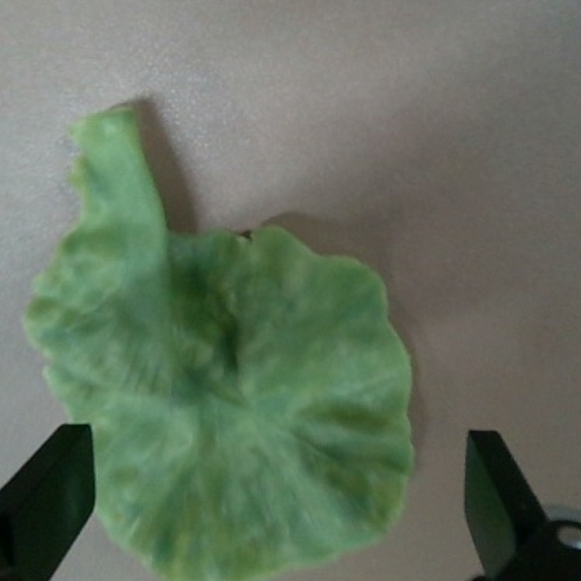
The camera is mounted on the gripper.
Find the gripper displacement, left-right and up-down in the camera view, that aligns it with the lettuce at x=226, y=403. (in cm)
Left by 1.7 centimeters / up by 0.7 centimeters
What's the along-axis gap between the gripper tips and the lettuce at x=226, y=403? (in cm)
2.2 centimeters
